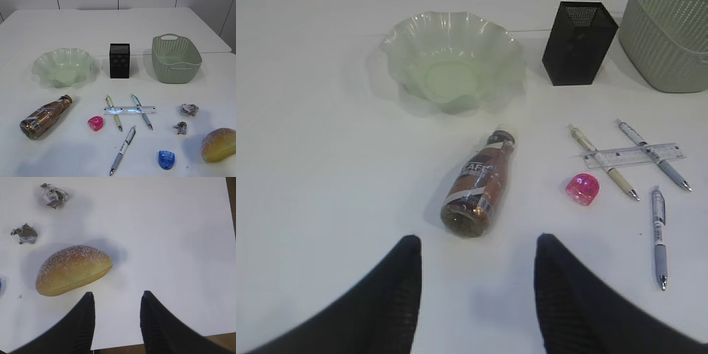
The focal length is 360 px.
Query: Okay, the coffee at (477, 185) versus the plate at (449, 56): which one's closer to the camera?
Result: coffee
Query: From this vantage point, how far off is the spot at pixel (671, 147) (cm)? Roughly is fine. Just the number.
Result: 55
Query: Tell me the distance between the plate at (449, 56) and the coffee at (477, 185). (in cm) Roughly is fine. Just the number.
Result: 31
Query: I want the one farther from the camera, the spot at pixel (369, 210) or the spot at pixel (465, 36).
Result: spot at pixel (465, 36)
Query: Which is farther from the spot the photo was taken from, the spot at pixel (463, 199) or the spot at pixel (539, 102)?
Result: spot at pixel (539, 102)
